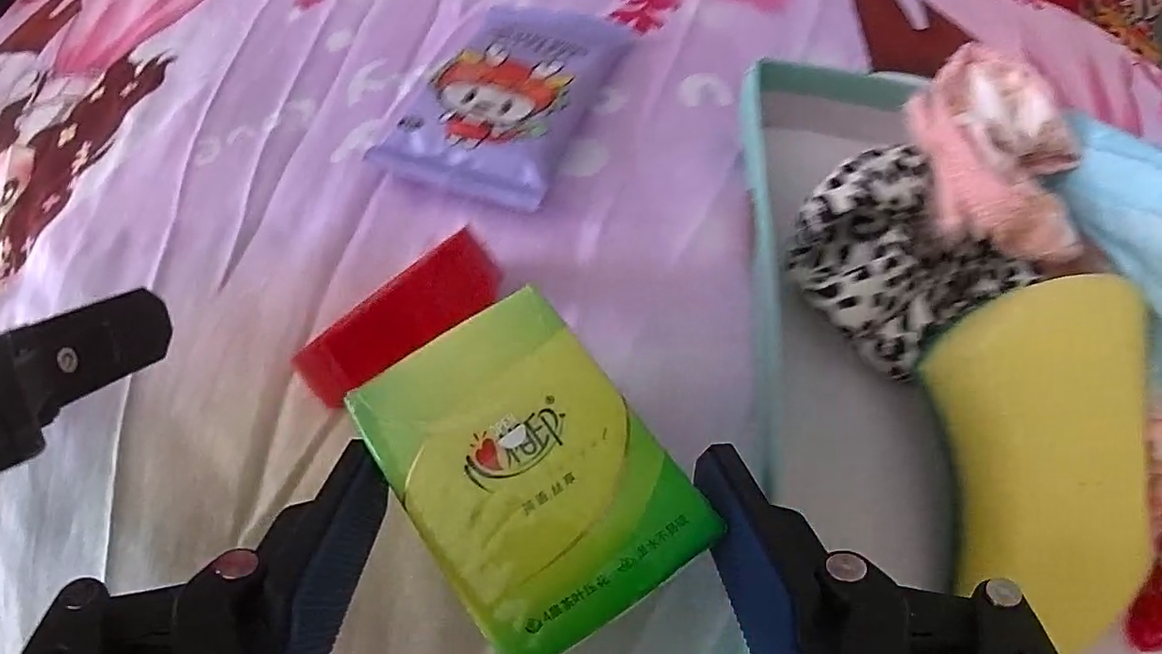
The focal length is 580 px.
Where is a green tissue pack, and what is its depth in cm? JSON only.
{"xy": [548, 502], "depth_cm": 9.7}
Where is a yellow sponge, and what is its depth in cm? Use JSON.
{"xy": [1008, 378], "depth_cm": 9.3}
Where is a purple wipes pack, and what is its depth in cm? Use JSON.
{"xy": [489, 123], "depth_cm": 18.4}
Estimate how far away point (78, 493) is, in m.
0.142
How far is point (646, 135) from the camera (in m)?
0.200
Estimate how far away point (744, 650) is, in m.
0.119
